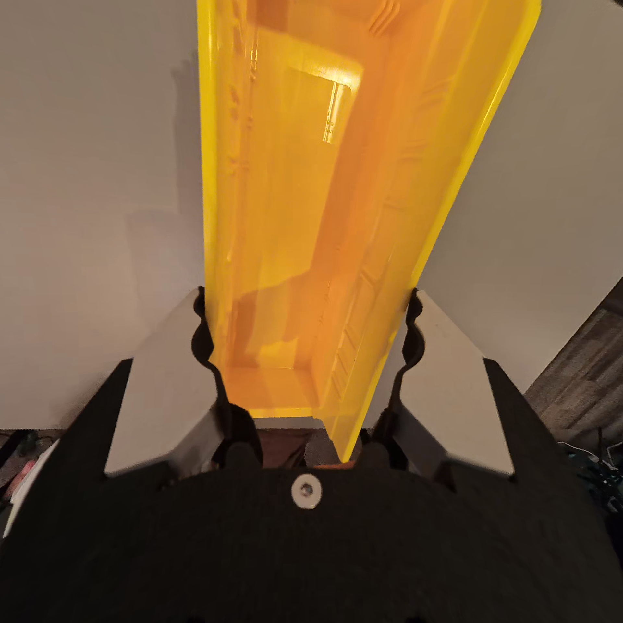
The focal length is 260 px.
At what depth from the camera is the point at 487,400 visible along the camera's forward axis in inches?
2.79

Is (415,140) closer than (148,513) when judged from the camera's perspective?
No

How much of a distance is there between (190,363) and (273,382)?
0.18 m

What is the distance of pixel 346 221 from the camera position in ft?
0.70

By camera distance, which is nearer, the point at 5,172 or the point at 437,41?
the point at 437,41

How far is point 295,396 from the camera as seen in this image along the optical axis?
246 millimetres

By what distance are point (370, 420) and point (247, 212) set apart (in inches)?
16.36

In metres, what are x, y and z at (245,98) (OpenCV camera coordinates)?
(-0.036, -0.116, 0.142)

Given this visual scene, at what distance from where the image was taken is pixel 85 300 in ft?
0.92

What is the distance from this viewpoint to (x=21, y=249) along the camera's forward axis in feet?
0.81

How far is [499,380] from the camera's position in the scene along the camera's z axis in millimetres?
77

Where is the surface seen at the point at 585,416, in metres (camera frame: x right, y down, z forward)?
(2.140, 0.821, 2.039)

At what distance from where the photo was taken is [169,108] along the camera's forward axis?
215mm

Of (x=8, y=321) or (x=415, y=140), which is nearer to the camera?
(x=415, y=140)

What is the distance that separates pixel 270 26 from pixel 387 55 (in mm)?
73

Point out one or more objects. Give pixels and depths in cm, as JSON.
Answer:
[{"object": "top bin", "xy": [303, 209], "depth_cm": 20.5}]

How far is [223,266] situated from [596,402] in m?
2.93

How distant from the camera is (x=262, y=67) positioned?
0.533 ft
